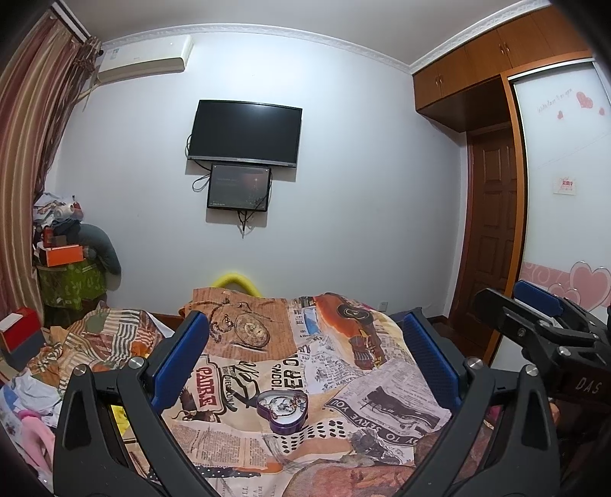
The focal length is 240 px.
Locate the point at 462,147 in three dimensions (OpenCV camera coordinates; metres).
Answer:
(1.656, -1.046, 1.918)

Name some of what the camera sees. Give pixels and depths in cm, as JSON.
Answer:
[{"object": "smaller screen", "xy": [239, 187], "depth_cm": 143.2}]

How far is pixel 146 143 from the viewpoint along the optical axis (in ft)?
4.186

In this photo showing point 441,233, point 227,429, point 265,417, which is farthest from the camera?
point 441,233

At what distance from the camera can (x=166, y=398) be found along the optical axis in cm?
6.6

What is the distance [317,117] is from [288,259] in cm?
107.7

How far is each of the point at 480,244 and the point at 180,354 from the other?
2362 millimetres

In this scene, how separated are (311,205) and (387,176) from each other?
68.5 centimetres

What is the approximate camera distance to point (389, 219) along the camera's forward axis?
182.0cm

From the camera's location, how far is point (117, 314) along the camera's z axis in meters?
0.832

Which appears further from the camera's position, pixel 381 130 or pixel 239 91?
pixel 381 130

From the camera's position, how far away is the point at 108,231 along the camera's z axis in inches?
50.13

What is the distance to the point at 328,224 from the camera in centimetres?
169.5

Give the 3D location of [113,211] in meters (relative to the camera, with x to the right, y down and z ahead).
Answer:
(-1.401, -0.250, 1.272)

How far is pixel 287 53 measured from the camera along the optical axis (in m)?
1.413

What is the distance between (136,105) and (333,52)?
1667 mm

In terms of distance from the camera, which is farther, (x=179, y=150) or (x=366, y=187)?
(x=366, y=187)

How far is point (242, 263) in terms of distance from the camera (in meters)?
1.581
